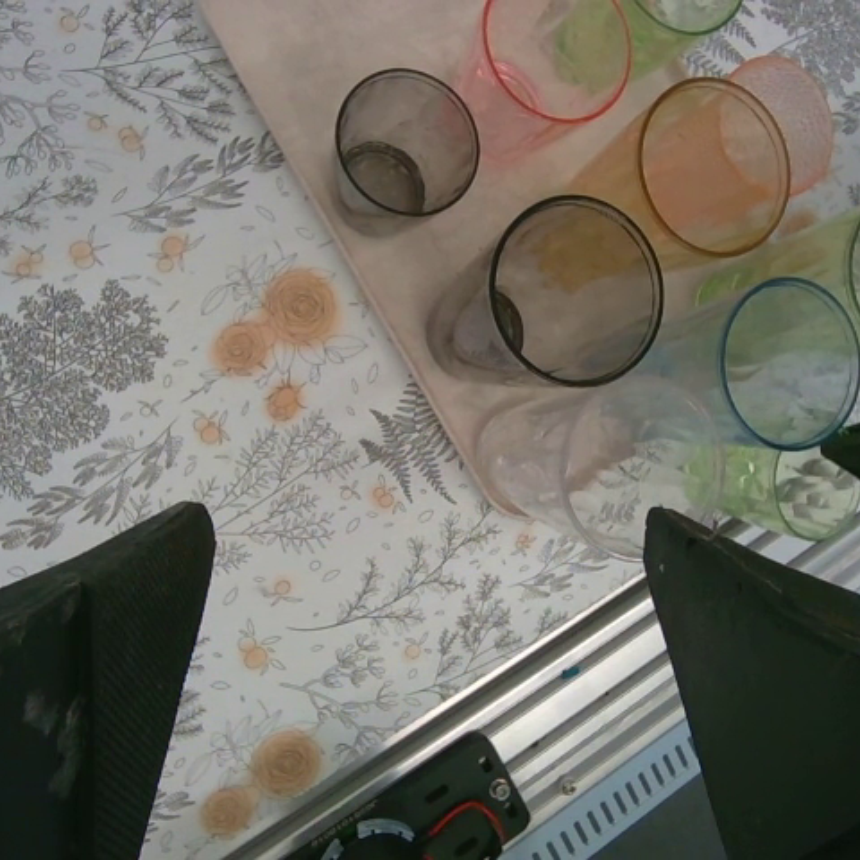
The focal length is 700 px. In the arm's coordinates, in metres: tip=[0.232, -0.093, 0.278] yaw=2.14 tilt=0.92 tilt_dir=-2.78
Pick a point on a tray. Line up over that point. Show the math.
Tray: pixel (298, 81)
Spot straight below the gripper: (310, 476)
Offset right in the picture ≈ -0.010 m
Offset up in the picture ≈ 0.231 m
Picture right, in the arm's axes = (cos(yaw), sin(yaw)) = (cos(2.14), sin(2.14)) = (-0.539, 0.842)
Picture up, in the arm's axes = (-sin(yaw), cos(yaw)) = (-0.842, -0.539)
Move = offset right × picture right + offset up × picture up = -0.010 × (-0.539, 0.842) + 0.231 × (-0.842, -0.539) = (-0.189, -0.133) m
Target = tip + move = (0.232, -0.093) + (-0.189, -0.133) = (0.043, -0.226) m
Distance to move = √((-0.189)² + (-0.133)²) = 0.231 m
Lined up already (within 0.02 m)? 0.231 ≥ 0.02, so no
